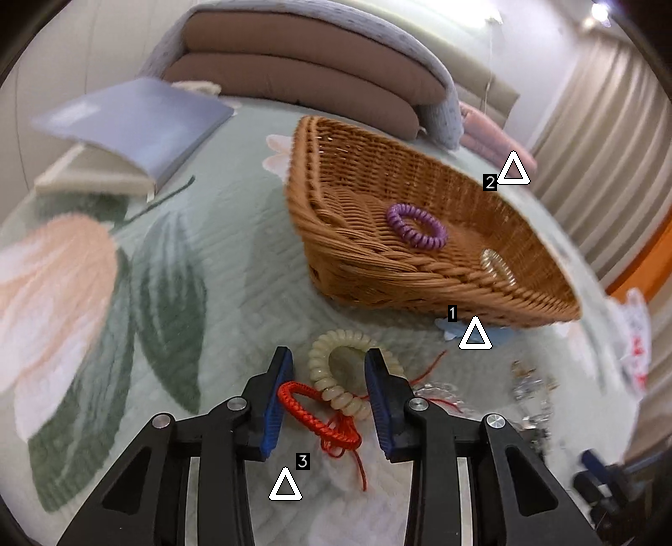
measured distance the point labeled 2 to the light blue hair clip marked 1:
149.0 centimetres
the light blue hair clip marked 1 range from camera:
17.2 centimetres
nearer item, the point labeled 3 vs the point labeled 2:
the point labeled 3
